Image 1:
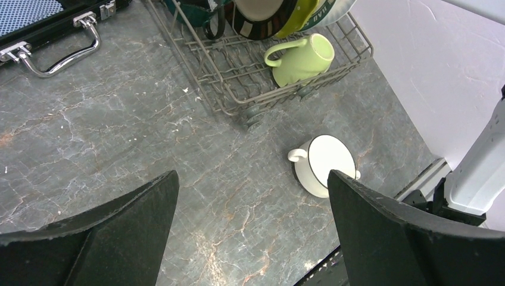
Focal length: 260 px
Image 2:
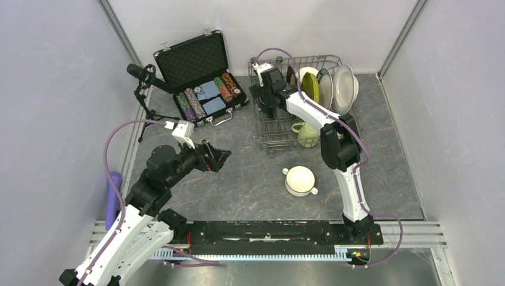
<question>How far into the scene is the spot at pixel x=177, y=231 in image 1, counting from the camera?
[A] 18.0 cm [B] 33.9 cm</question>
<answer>[B]</answer>
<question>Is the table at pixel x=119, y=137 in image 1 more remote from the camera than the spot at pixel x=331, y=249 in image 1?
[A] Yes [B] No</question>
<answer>[B]</answer>
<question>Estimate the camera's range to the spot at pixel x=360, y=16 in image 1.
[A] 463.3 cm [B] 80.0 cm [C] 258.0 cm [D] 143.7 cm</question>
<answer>[B]</answer>
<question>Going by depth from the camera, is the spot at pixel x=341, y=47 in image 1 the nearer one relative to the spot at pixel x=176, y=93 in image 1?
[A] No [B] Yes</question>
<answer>[A]</answer>
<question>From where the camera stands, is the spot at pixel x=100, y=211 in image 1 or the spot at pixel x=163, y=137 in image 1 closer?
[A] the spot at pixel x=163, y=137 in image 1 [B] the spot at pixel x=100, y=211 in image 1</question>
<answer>[B]</answer>
